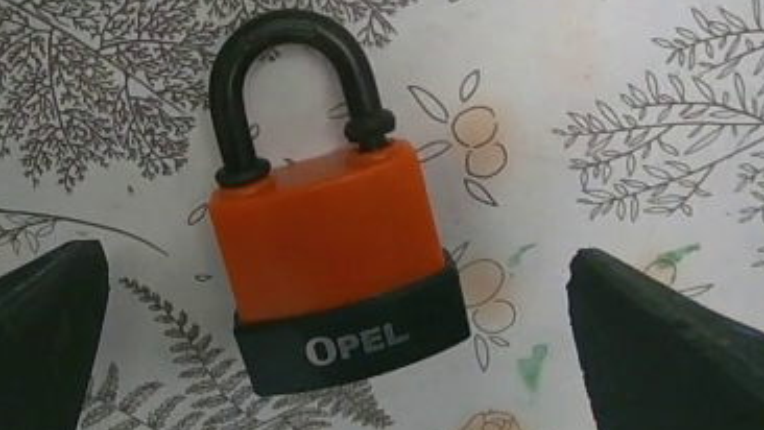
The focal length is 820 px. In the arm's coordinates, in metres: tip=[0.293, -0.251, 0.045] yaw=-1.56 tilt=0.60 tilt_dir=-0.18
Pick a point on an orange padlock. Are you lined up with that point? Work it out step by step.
Orange padlock: pixel (343, 274)
Spot straight below the gripper: (331, 252)
Error right in the picture ≈ 0.002 m
Error up in the picture ≈ -0.004 m
Picture right, in the arm's axes = (cos(yaw), sin(yaw)) = (cos(-1.56), sin(-1.56)) = (0.011, -1.000)
Picture up, in the arm's axes = (-sin(yaw), cos(yaw)) = (1.000, 0.011)
Move = error right × picture right + error up × picture up = 0.002 × (0.011, -1.000) + (-0.004) × (1.000, 0.011) = (-0.004, -0.002) m
New position = tip + move = (0.293, -0.251) + (-0.004, -0.002) = (0.289, -0.253) m
Length of the move = √((-0.004)² + (-0.002)²) = 0.004 m
Lined up (within 0.02 m)? 0.004 < 0.02, so yes
